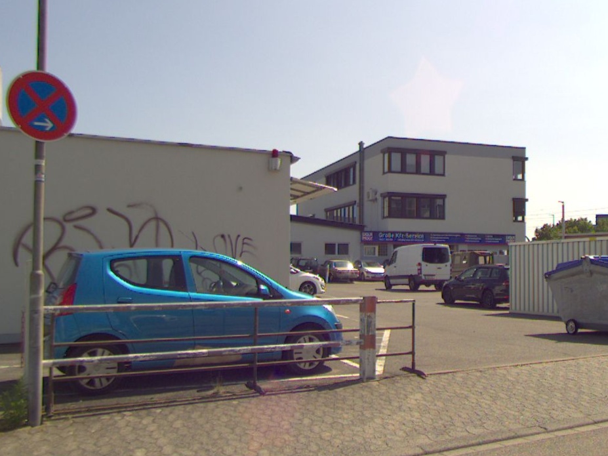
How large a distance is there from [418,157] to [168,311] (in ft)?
153

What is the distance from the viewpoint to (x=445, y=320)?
1462 cm

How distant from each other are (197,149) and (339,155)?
2012 inches

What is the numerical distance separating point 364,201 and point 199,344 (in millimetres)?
48816

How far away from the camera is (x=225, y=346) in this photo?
6818 mm

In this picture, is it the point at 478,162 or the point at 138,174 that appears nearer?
the point at 138,174

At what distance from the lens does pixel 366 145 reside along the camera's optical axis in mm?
55148

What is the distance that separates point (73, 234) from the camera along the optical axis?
11.4 meters

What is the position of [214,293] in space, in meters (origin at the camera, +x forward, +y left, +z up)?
(7.36, 0.98, -0.70)

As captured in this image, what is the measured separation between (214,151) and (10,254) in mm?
3699

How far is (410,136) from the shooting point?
51.7 m

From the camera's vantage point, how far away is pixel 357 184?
56.9 m

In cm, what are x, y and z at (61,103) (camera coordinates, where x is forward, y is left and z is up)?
(611, 215, 107)

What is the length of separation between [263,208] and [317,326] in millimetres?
4565

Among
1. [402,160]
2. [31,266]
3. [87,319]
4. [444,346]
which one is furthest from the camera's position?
[402,160]

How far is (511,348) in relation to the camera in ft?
30.8

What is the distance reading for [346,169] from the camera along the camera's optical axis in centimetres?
6079

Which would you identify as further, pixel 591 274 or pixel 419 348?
pixel 591 274

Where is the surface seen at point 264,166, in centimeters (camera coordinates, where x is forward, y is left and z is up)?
(1227, 70, 109)

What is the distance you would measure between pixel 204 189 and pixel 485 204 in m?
44.8

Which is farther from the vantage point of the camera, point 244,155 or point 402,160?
point 402,160

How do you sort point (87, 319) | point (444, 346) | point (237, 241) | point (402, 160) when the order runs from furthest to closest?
point (402, 160) → point (237, 241) → point (444, 346) → point (87, 319)

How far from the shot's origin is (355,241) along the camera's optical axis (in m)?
50.3
